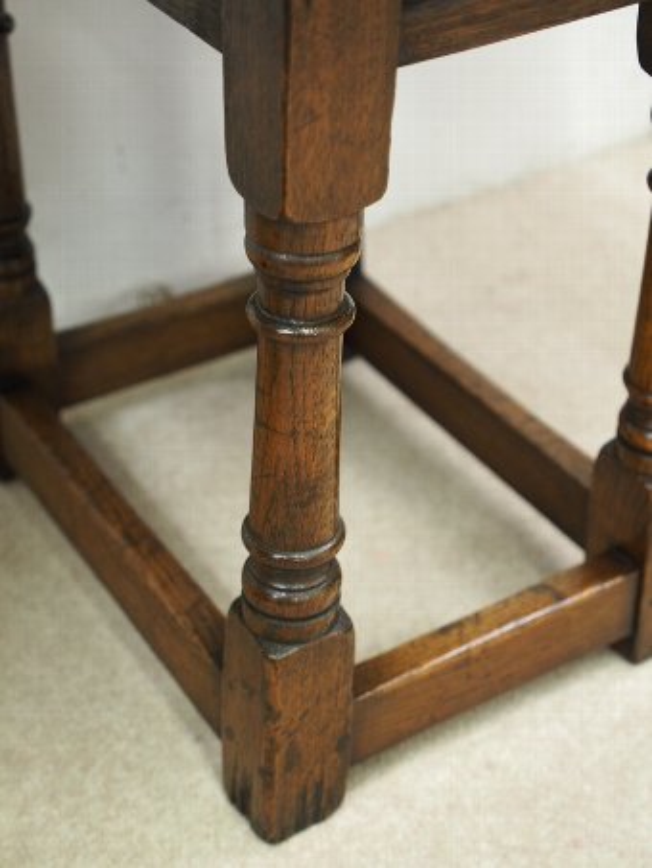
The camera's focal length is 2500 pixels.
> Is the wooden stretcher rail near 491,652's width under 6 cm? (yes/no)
yes
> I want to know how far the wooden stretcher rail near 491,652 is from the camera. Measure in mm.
approximately 1270 mm
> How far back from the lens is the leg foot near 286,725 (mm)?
approximately 1196 mm
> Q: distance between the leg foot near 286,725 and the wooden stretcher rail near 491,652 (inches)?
approximately 5.1 in
